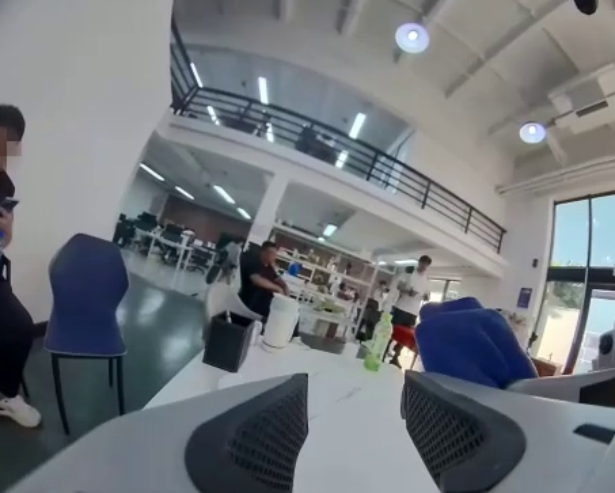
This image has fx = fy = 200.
Pick the farther one: the spot at pixel (x=216, y=379) or the spot at pixel (x=326, y=436).
the spot at pixel (x=216, y=379)
camera to the spot at pixel (x=464, y=166) distance pls
Use feet.
approximately 13.3 ft
In the actual world, the spot at pixel (x=336, y=326) is how far from the spot at pixel (x=492, y=219) (feet)?
approximately 15.5 ft
Tell me how far into the scene the spot at pixel (x=492, y=219) sits, measured from the camera. Use feet.
approximately 12.9 ft
When you look at this picture and think about how far things are from the camera, which would you say is nearer, the spot at pixel (x=167, y=249) or the spot at pixel (x=326, y=357)?
the spot at pixel (x=326, y=357)
Could you work out the distance between the spot at pixel (x=326, y=436) and the spot at pixel (x=216, y=379) (feet)?
approximately 0.9 ft
What distance separates the spot at pixel (x=336, y=326) from the camera (feet)?
approximately 11.4 ft
